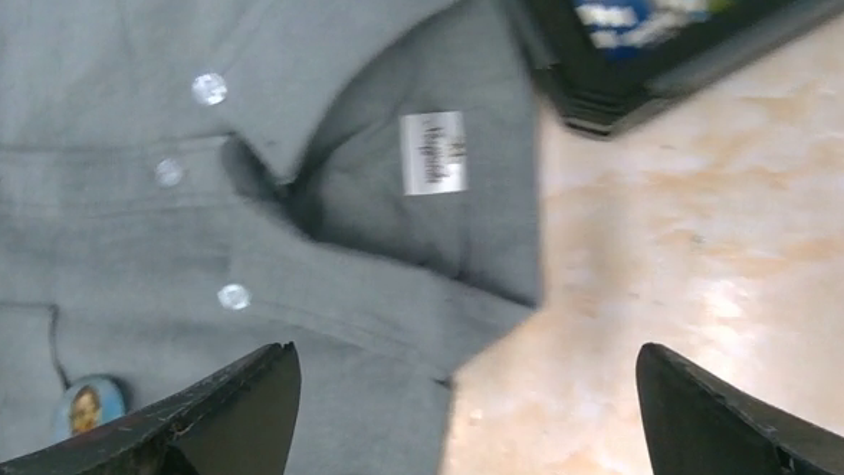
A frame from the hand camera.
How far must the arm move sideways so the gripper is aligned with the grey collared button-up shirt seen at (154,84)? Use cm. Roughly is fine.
left: 14

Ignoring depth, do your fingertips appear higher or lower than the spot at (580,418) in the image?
higher

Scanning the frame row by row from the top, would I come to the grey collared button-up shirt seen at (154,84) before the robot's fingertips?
yes

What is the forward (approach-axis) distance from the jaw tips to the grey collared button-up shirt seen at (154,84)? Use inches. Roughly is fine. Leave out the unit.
6

